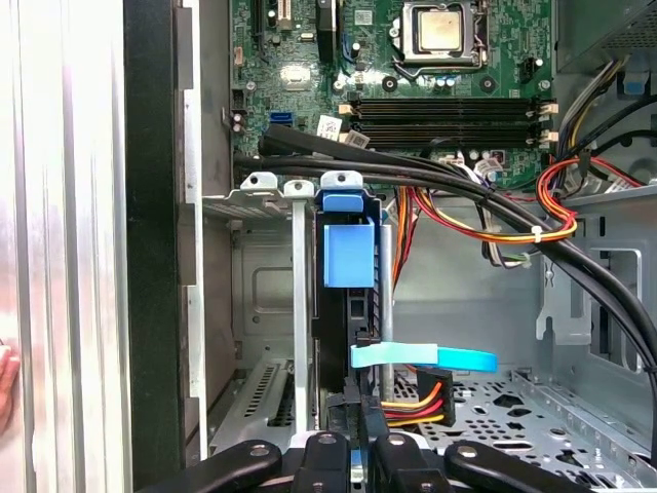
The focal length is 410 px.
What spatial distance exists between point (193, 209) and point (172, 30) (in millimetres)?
67

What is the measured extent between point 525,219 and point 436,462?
0.176 metres

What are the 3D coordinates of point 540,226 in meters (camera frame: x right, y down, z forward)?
(0.123, -0.015, 0.234)

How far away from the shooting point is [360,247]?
168 mm

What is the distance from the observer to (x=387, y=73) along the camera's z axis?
308 millimetres

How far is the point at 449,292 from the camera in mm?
327

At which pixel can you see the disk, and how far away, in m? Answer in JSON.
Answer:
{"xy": [348, 298], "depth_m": 0.175}

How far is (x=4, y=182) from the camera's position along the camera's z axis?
324 millimetres

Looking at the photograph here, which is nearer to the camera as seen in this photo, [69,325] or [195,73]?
[195,73]

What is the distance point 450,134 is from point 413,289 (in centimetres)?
12.3

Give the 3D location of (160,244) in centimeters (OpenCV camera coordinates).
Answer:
(-6.3, -0.3, 15.2)

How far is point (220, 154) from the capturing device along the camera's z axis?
0.281 meters

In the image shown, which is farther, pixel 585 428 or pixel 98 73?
pixel 98 73

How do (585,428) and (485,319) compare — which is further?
(485,319)

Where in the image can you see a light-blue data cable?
[431, 357]

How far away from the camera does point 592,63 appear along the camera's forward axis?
0.301 metres

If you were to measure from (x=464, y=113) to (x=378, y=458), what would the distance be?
26.9 cm

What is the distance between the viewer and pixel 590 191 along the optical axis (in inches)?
11.97

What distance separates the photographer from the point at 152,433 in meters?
0.153
